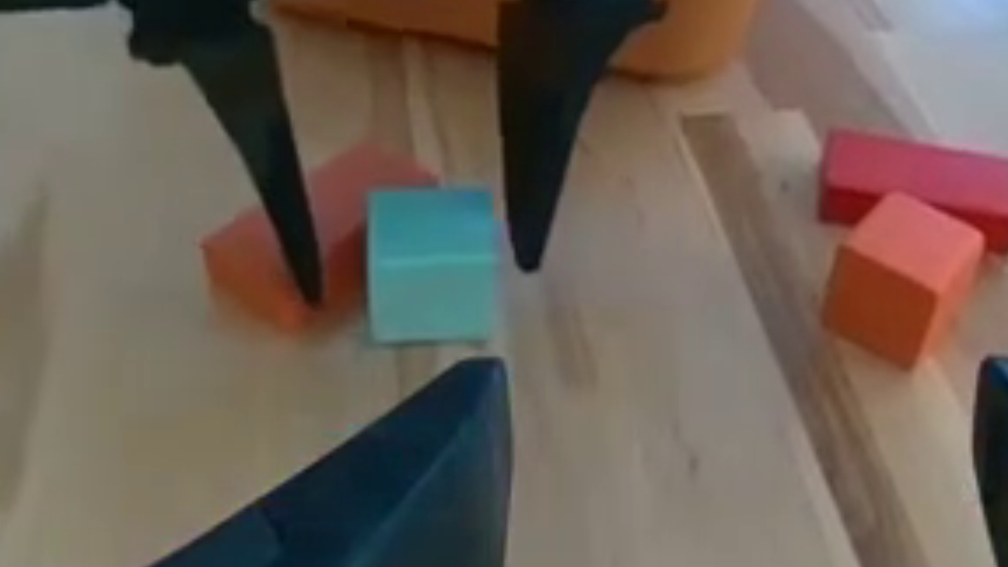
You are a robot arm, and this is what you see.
Input: Please work out how wide the teal block located at (435, 236) is.
A: 4.7 cm B: 3.1 cm
Output: B: 3.1 cm
Input: In three-dimensional space, how far apart are the orange block located at (901, 274) and the teal block located at (435, 236)?
A: 11.8 cm B: 7.1 cm
Output: A: 11.8 cm
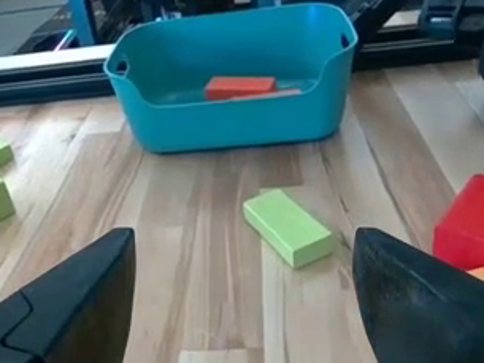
Input: Please work out how wide the teal bin located at (289, 42) is.
A: 11.5 cm B: 18.4 cm C: 29.3 cm
Output: B: 18.4 cm
Input: In three-dimensional space, how far apart are the green block located at (286, 225) and the red block located at (476, 229)?
A: 17.4 cm B: 6.4 cm C: 10.5 cm
Output: C: 10.5 cm
